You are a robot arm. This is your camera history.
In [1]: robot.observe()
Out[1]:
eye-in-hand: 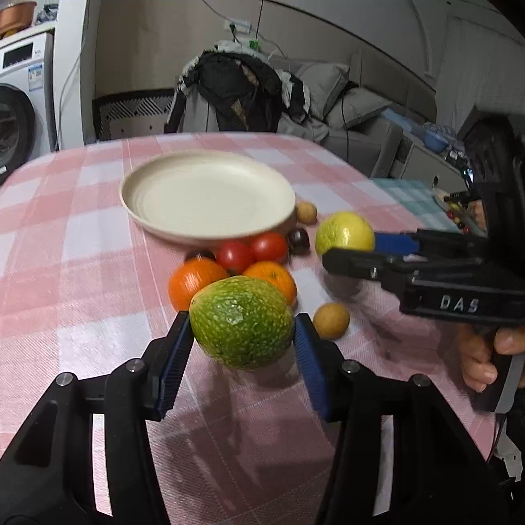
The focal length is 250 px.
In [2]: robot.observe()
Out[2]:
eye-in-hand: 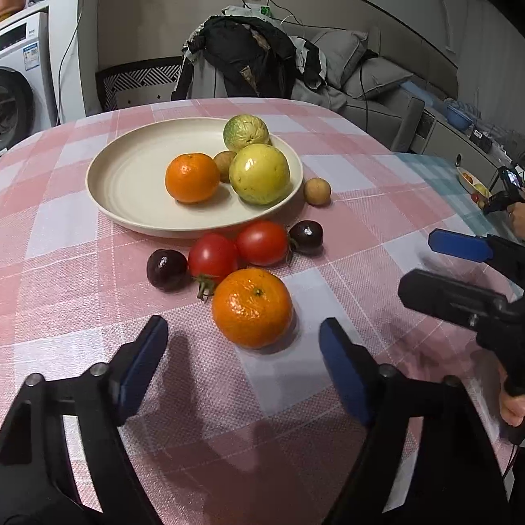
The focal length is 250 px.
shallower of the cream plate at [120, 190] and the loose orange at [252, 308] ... the loose orange
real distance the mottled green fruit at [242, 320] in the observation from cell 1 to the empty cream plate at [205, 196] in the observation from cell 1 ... 8.6 inches
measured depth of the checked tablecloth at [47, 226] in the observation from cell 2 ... 6.8 inches
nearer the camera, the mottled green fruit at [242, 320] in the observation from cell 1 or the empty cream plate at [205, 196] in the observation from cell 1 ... the mottled green fruit
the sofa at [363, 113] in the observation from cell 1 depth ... 49.5 inches
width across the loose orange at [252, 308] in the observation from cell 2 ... 1.6 inches
